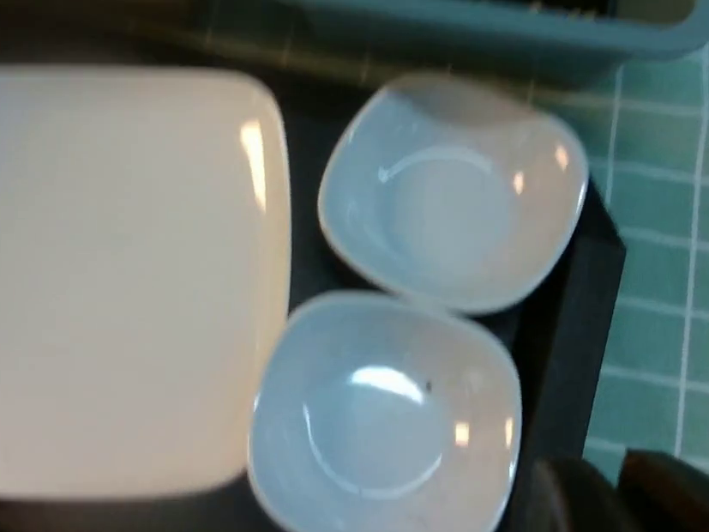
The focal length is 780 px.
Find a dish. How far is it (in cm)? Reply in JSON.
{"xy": [388, 412], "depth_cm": 39.4}
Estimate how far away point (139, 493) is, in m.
0.385
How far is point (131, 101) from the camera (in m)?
0.440
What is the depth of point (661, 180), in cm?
42.9
